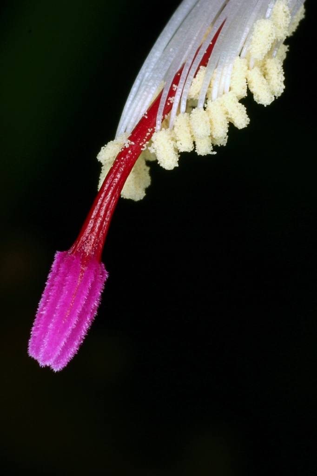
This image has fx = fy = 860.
Input: What distance is the magenta flower part located at (66, 309) from the camera at? Round it.
Output: The camera is 4 centimeters from the magenta flower part located at (66, 309).
Input: Pixel (183, 15) — depth? Round it.
Output: Maybe 4 centimeters.
Input: Find the distance between the red stem located at (122, 172) and the camera. Round it.
Output: Looks like 4 centimeters.
Input: I need to know: is pixel (278, 19) over 3 centimeters from the camera? Return a boolean.
Output: true
Input: please estimate depth for pixel (49, 329)
Round it.
Output: Its depth is about 4 centimeters.
